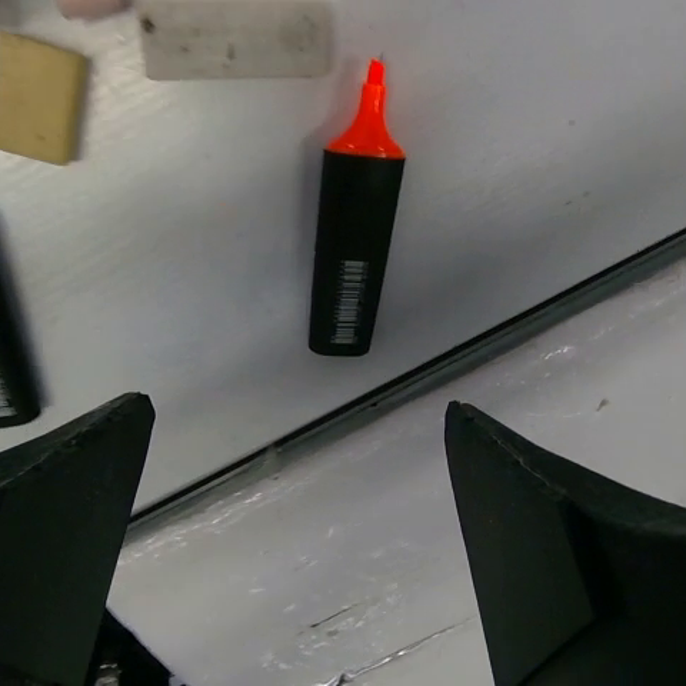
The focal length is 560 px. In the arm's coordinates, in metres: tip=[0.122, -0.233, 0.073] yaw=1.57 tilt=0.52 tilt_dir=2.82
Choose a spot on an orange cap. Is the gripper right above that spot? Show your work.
Orange cap: at (366, 139)
Going straight down, the gripper lands at: (270, 321)
Gap right in the picture ~ 0.032 m
Gap up in the picture ~ 0.066 m
Picture right, in the arm's axes = (cos(yaw), sin(yaw)) = (cos(1.57), sin(1.57)) = (0.001, 1.000)
Picture up, in the arm's axes = (-sin(yaw), cos(yaw)) = (-1.000, 0.001)
Move = gap right * picture right + gap up * picture up = 0.032 * (0.001, 1.000) + 0.066 * (-1.000, 0.001) = (-0.066, 0.032) m
Goal = tip + move = (0.122, -0.233) + (-0.066, 0.032) = (0.056, -0.201) m
Length of the move = sqrt((-0.066)**2 + 0.032**2) = 0.073 m
Lined up (within 0.02 m)? 0.073 >= 0.02, so no
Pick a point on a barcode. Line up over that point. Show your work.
Barcode: at (353, 270)
Going straight down, the gripper lands at: (270, 321)
Gap right in the picture ~ 0.029 m
Gap up in the picture ~ 0.022 m
Picture right, in the arm's axes = (cos(yaw), sin(yaw)) = (cos(1.57), sin(1.57)) = (0.001, 1.000)
Picture up, in the arm's axes = (-sin(yaw), cos(yaw)) = (-1.000, 0.001)
Move = gap right * picture right + gap up * picture up = 0.029 * (0.001, 1.000) + 0.022 * (-1.000, 0.001) = (-0.022, 0.029) m
Goal = tip + move = (0.122, -0.233) + (-0.022, 0.029) = (0.100, -0.204) m
Length of the move = sqrt((-0.022)**2 + 0.029**2) = 0.036 m
Lined up before moving (within 0.02 m)? 0.036 >= 0.02, so no
